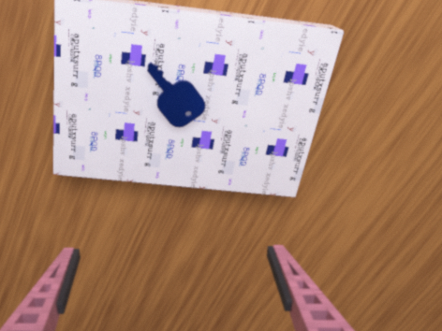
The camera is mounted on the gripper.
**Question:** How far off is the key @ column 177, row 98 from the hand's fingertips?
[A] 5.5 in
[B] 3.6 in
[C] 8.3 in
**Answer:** A

